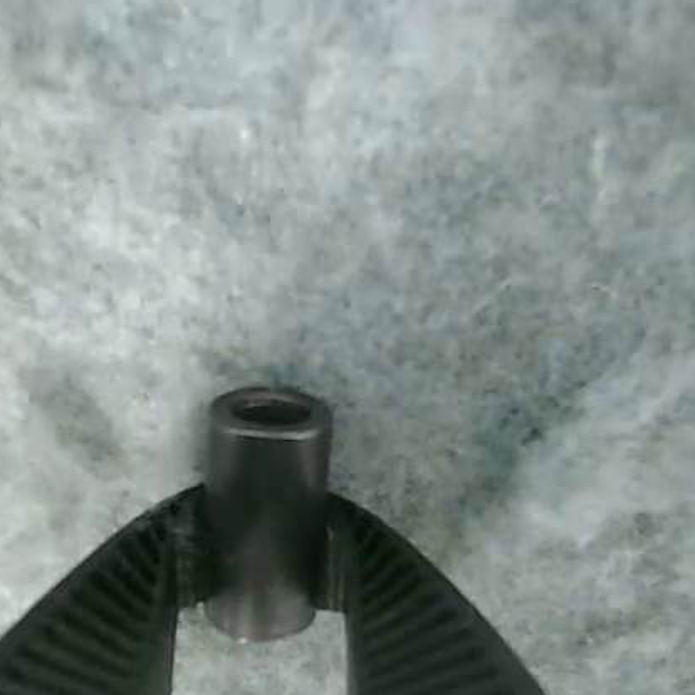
### What is the length of the dark sleeve at its widest or tallest, whichever is longer, in centimetres? No need to be exact. Leave out the unit.
4

